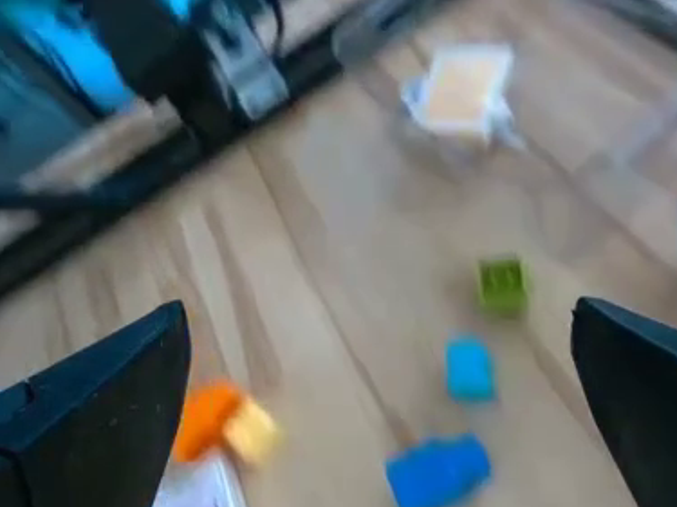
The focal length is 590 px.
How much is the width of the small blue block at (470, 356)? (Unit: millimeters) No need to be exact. I'd say 30mm.
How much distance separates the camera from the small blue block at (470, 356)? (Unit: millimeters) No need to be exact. It's roughly 375mm from the lens.
